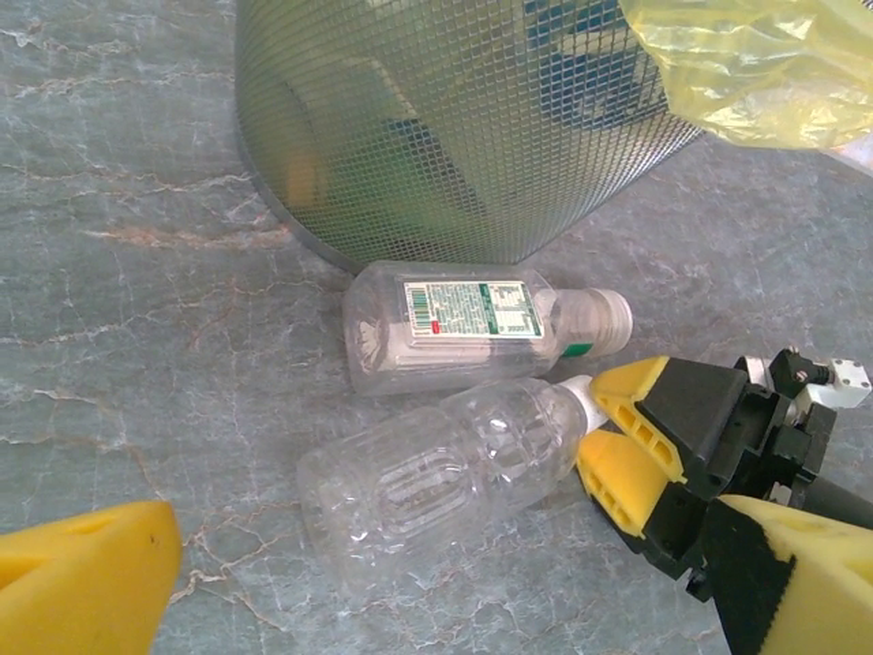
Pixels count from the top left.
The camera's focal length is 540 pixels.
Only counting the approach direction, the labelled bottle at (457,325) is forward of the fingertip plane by 153 mm.
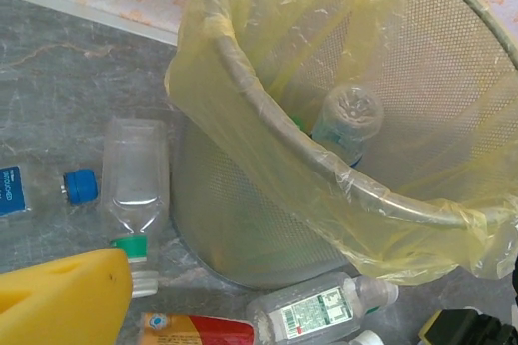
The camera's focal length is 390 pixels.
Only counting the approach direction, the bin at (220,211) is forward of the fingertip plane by 181 mm.
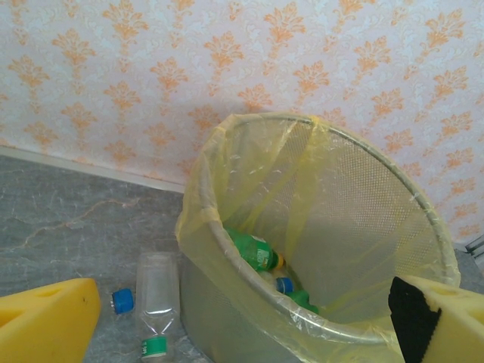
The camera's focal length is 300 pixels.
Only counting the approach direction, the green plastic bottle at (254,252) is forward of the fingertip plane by 318 mm.
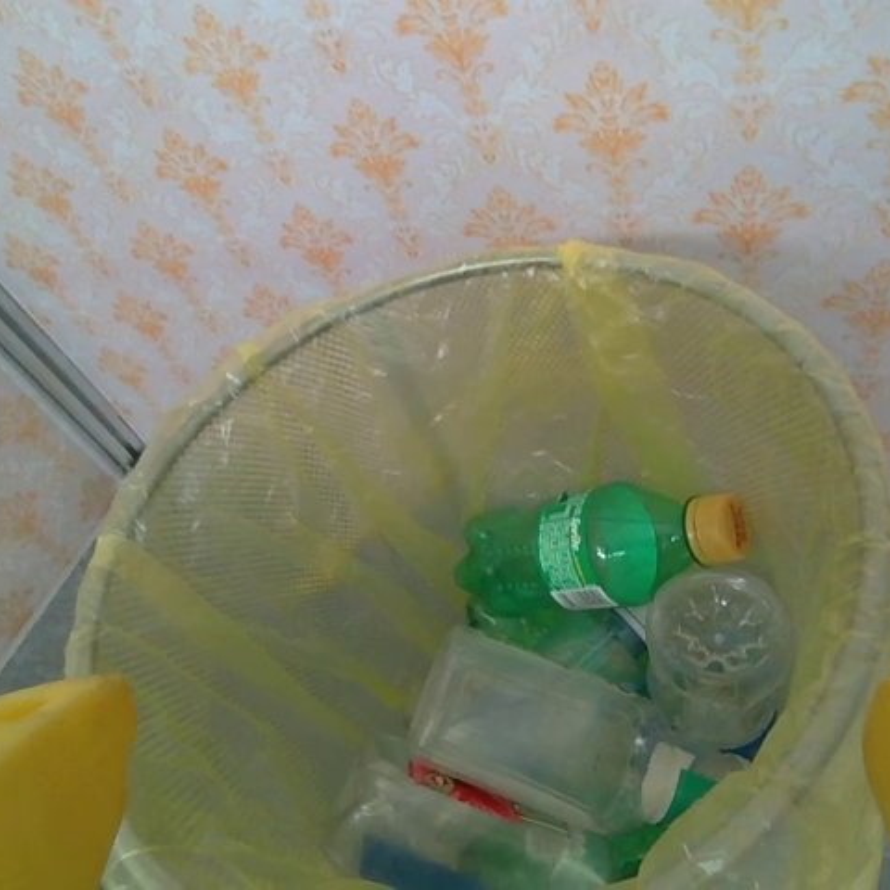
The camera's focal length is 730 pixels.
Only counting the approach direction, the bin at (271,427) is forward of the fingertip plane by 221 mm.
